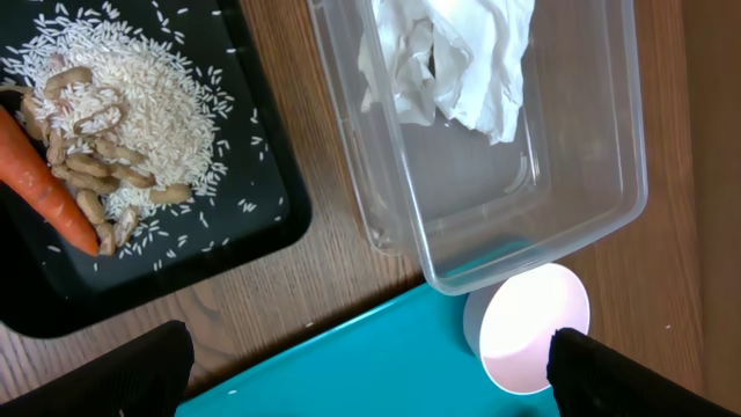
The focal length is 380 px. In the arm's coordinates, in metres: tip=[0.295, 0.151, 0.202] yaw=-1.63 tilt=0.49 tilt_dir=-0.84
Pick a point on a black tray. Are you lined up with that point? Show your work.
Black tray: at (60, 295)
Going straight down, the gripper lands at: (275, 222)
Error right in the picture: about -0.141 m
Error up in the picture: about -0.045 m
Picture right, in the arm's axes = (cos(yaw), sin(yaw)) = (cos(-1.63), sin(-1.63)) = (-0.059, -0.998)
Picture up, in the arm's axes = (-sin(yaw), cos(yaw)) = (0.998, -0.059)
Move = error right * picture right + error up * picture up = -0.141 * (-0.059, -0.998) + (-0.045) * (0.998, -0.059) = (-0.037, 0.143) m
New position = tip + move = (0.295, 0.151) + (-0.037, 0.143) = (0.258, 0.294) m
Distance to move = sqrt((-0.037)^2 + 0.143^2) = 0.148 m
Lined up (within 0.02 m)? 0.148 >= 0.02, so no
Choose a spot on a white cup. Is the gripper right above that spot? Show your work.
White cup: at (518, 311)
Going straight down, the gripper lands at: (275, 222)
Error right in the picture: about 0.233 m
Error up in the picture: about -0.097 m
Picture right, in the arm's axes = (cos(yaw), sin(yaw)) = (cos(-1.63), sin(-1.63)) = (-0.059, -0.998)
Picture up, in the arm's axes = (-sin(yaw), cos(yaw)) = (0.998, -0.059)
Move = error right * picture right + error up * picture up = 0.233 * (-0.059, -0.998) + (-0.097) * (0.998, -0.059) = (-0.111, -0.227) m
New position = tip + move = (0.295, 0.151) + (-0.111, -0.227) = (0.184, -0.076) m
Distance to move = sqrt((-0.111)^2 + (-0.227)^2) = 0.253 m
Lined up (within 0.02 m)? 0.253 >= 0.02, so no
